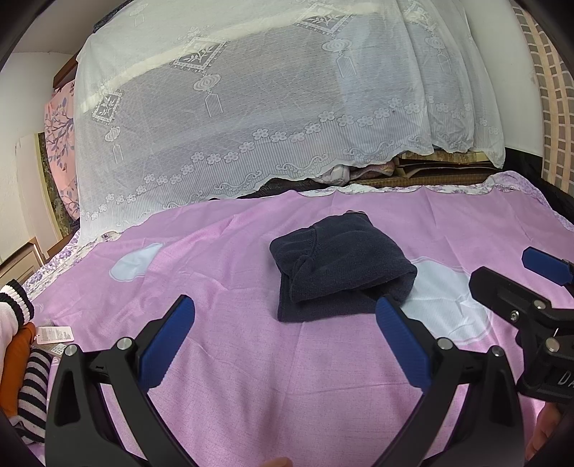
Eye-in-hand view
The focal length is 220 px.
> How far is the dark navy knitted garment seen at 337,268 to the point at 162,322 (centimetres)?
Best guess: 19.9 cm.
